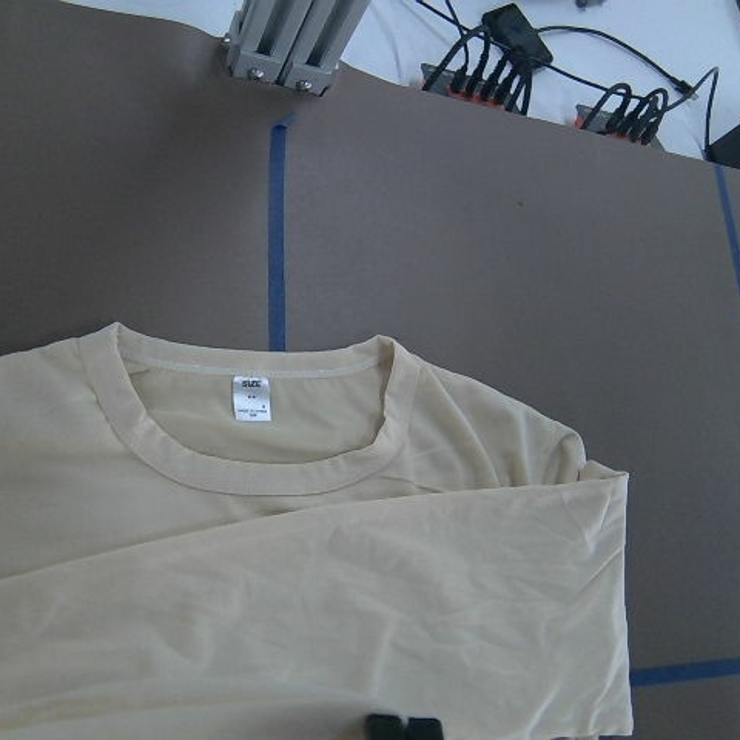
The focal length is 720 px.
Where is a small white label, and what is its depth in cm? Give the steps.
Pixel: (252, 392)
Edge pixels: (252, 376), (252, 420)
Size in the image = 420 - 376 = 44 px
True size ≈ 2.4 cm
Depth = focal length × true size / size in the image = 720 × 2.4 / 44 = 39.3 cm
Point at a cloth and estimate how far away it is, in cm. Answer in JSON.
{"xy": [100, 555], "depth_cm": 33.9}
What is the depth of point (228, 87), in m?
0.455
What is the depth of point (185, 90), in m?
0.442
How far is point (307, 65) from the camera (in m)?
0.450
